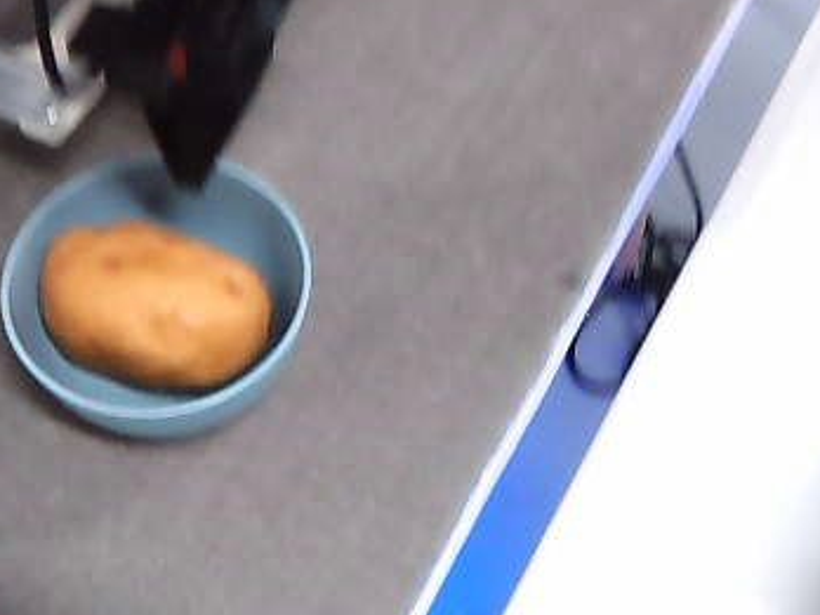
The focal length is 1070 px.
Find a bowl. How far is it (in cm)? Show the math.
Location: (239, 215)
Opposite edges: (1, 296), (307, 296)
Span in the image = 307 − 1 = 306 px
Real span ≈ 11.8 cm
Distance = focal length × real span ÷ span in the image = 1070 × 11.8 ÷ 306 = 41.3 cm
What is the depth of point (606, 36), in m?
0.52
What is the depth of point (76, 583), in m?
0.42
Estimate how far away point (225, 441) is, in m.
0.44
